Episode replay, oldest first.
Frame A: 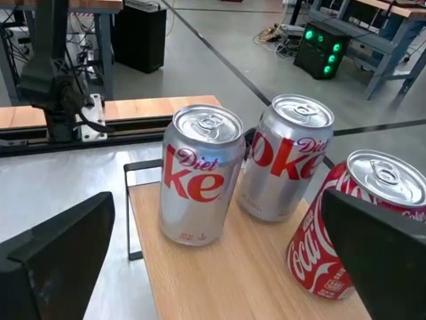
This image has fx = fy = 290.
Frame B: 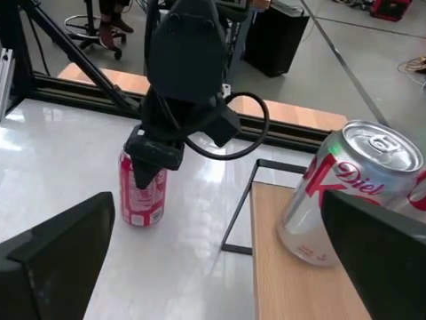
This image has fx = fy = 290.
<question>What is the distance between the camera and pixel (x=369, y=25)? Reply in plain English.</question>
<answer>The camera is 467.0cm from pixel (x=369, y=25).</answer>
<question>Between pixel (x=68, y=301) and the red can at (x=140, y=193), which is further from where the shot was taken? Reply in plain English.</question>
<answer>My answer is the red can at (x=140, y=193).</answer>
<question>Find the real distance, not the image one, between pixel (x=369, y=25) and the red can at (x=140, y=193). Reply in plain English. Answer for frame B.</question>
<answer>Close to 545.2cm.</answer>
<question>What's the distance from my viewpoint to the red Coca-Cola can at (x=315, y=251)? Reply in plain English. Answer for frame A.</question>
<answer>Looks like 23.2cm.</answer>
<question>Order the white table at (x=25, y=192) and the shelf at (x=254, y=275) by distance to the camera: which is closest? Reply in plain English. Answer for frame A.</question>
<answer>Looks like the shelf.</answer>
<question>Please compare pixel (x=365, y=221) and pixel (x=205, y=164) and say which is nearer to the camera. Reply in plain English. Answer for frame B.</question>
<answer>Pixel (x=365, y=221) is closest.</answer>
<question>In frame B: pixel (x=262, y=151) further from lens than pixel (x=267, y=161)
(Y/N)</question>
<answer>Y</answer>
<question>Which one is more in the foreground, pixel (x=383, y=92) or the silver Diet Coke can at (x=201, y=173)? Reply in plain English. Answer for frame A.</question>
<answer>It's the silver Diet Coke can at (x=201, y=173).</answer>
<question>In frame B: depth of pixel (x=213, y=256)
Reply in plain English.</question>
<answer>About 42.1cm from the camera.</answer>
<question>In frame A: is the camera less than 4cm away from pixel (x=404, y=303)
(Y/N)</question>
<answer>N</answer>
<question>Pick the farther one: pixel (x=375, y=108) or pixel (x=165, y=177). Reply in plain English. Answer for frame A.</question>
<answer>Pixel (x=375, y=108) sits farther back.</answer>
